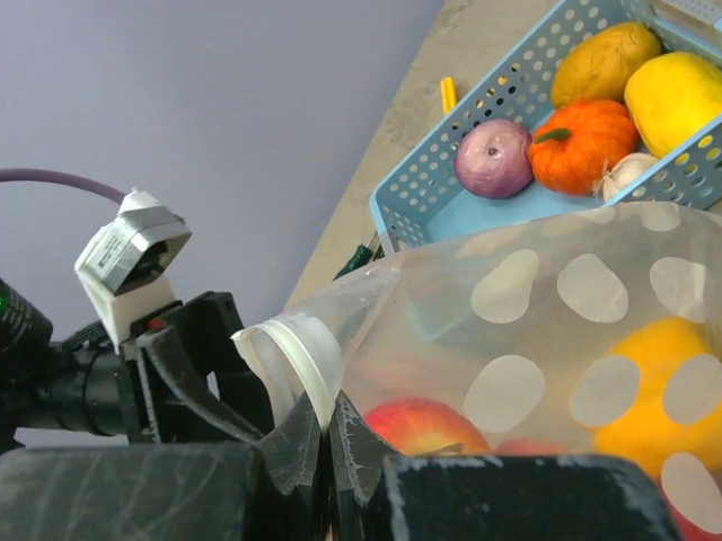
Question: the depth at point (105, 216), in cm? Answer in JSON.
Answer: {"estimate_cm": 61.8}

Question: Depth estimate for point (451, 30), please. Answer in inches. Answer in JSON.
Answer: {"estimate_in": 28.0}

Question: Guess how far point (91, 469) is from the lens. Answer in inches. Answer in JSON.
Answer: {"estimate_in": 1.3}

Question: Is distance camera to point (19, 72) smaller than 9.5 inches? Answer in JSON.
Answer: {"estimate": false}

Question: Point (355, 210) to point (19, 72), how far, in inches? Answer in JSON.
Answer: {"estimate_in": 17.5}

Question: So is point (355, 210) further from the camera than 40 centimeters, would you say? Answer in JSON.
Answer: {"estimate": true}

